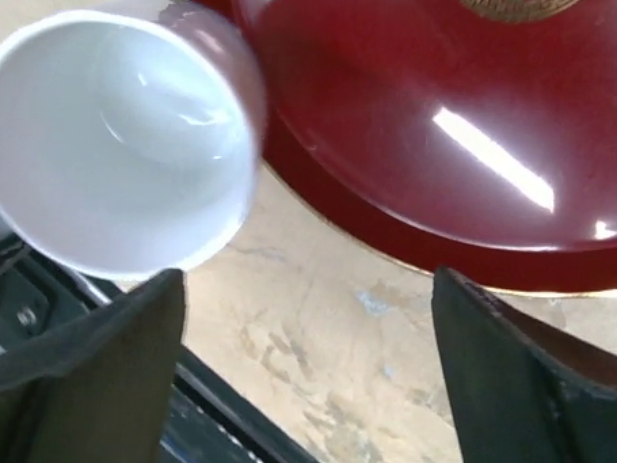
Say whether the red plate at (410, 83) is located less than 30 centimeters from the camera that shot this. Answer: yep
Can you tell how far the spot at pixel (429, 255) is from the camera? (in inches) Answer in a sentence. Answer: Looking through the camera, the spot at pixel (429, 255) is about 10.3 inches away.
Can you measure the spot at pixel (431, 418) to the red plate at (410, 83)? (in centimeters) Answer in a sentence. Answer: The spot at pixel (431, 418) and the red plate at (410, 83) are 20.1 centimeters apart.
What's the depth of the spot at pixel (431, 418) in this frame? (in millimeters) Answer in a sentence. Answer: In camera coordinates, the spot at pixel (431, 418) has a depth of 326 millimeters.
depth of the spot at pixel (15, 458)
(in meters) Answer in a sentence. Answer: The estimated depth of the spot at pixel (15, 458) from the camera is 0.066 meters.
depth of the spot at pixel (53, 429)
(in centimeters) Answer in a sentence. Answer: The z-distance from the camera to the spot at pixel (53, 429) is 7.6 centimeters.
